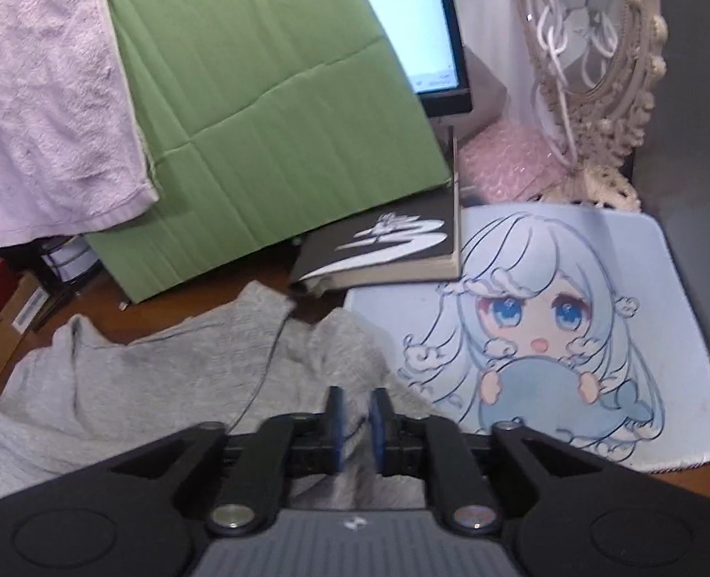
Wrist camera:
Input: How far is the black book located at column 389, row 255 located from the monitor located at column 400, row 5, in inches? A rough figure will do.
Output: 6 inches
Input: How far is point column 86, row 6 located from the cartoon mouse mat located at column 561, row 333, in inches? A rough figure will do.
Output: 13 inches
Input: How far is point column 45, row 430 located from point column 43, row 145, in inches? A rough figure will do.
Output: 8 inches
Input: How far is point column 703, row 153 located from point column 489, row 254, in inches? A rough figure will do.
Output: 6 inches
Input: How far is point column 502, row 436 located from point column 448, row 224, in inches? A rough figure will do.
Output: 7 inches
